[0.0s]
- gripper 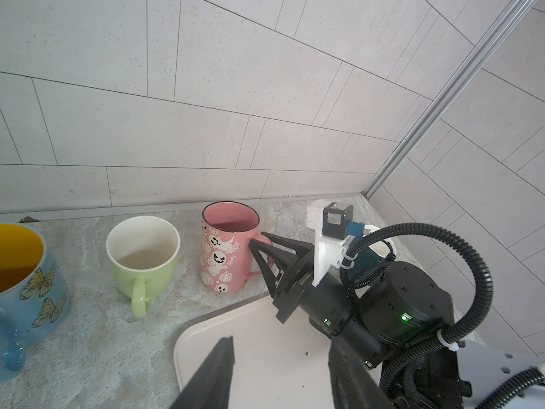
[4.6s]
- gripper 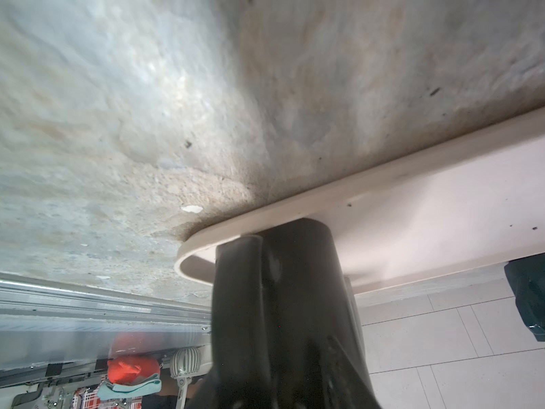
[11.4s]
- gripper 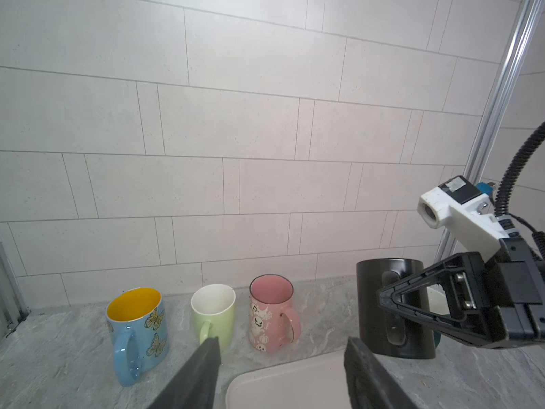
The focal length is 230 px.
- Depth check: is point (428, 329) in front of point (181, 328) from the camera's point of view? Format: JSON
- {"answer": true}
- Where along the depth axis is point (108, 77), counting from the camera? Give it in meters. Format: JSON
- {"answer_m": 0.459}
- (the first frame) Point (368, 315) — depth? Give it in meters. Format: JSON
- {"answer_m": 0.226}
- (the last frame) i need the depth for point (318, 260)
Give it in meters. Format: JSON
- {"answer_m": 0.685}
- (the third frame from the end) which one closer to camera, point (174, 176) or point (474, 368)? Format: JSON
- {"answer": "point (474, 368)"}
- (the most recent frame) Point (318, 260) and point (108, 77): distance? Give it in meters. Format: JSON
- {"answer_m": 0.634}
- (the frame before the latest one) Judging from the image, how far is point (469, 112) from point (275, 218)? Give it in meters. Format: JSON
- {"answer_m": 0.084}
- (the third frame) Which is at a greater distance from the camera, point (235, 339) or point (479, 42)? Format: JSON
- {"answer": "point (479, 42)"}
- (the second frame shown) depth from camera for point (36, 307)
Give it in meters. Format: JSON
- {"answer_m": 0.193}
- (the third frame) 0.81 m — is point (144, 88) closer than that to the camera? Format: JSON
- {"answer": true}
